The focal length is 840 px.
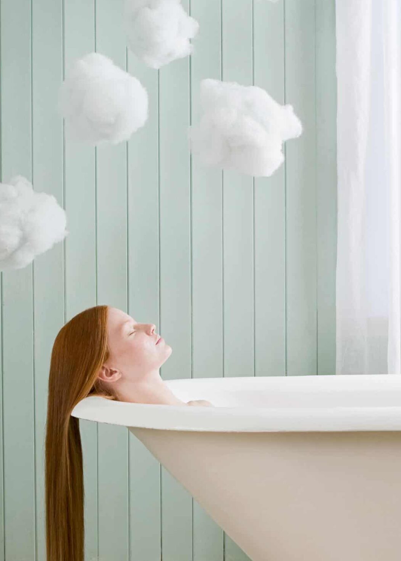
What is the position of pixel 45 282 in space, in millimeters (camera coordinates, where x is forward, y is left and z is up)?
(2184, 400, -5)

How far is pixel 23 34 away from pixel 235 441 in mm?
1394

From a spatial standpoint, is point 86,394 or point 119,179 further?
point 119,179

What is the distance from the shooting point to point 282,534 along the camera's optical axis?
4.29ft

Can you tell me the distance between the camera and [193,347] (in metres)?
2.17

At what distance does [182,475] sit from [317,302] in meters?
0.91

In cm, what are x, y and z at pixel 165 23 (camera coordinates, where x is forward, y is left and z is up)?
(207, 9, 63)

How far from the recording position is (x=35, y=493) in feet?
7.09

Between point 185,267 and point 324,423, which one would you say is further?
point 185,267

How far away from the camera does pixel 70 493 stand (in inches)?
58.8

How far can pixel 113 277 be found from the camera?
2.18m

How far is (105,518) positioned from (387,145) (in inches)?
46.7

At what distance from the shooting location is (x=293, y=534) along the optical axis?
4.26ft

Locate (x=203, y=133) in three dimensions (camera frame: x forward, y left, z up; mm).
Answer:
(2092, -8, 363)

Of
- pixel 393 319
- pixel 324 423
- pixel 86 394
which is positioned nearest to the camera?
pixel 324 423

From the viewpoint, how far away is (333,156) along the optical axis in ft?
7.11

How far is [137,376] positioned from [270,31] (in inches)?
42.0

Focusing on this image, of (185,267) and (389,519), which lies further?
(185,267)

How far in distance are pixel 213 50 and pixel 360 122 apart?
16.9 inches

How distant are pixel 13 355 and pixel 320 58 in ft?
3.63

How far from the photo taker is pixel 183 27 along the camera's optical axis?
2.11 meters

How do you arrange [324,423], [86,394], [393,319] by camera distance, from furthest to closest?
[393,319] > [86,394] > [324,423]

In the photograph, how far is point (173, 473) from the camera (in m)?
1.39
